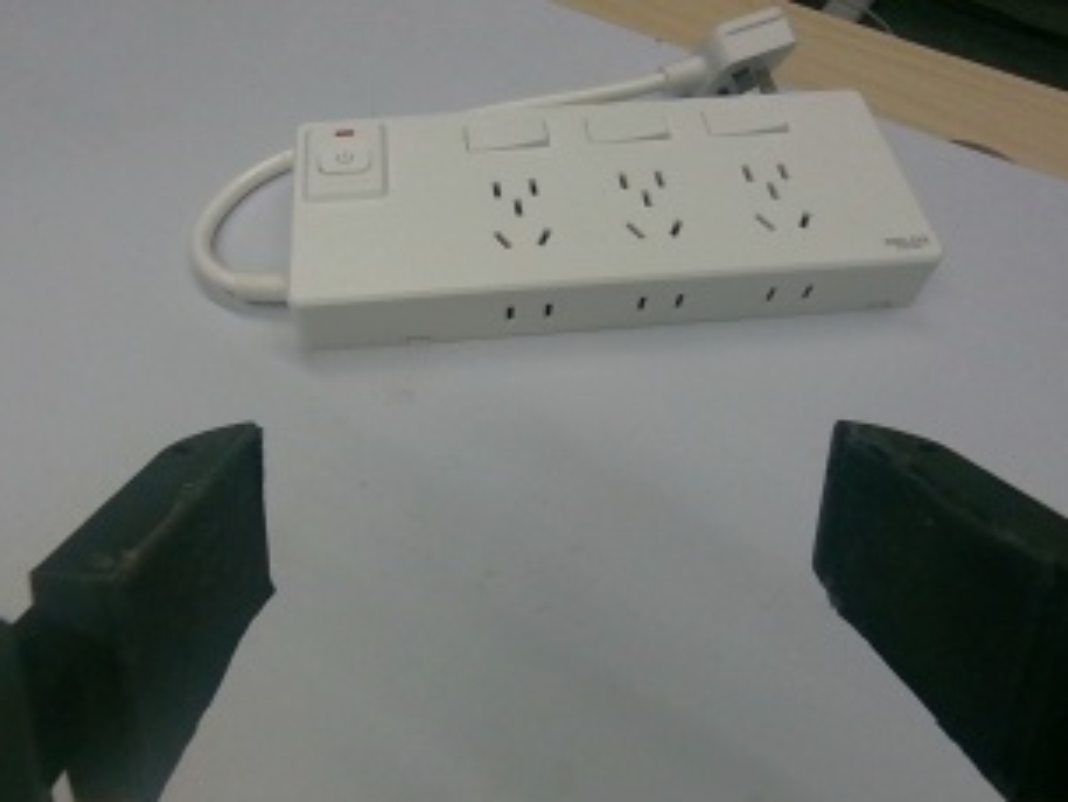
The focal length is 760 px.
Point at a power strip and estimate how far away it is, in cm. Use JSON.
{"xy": [579, 218], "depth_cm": 25.4}
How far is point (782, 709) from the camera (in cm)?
19.6
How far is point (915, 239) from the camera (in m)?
0.248
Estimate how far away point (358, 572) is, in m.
0.216
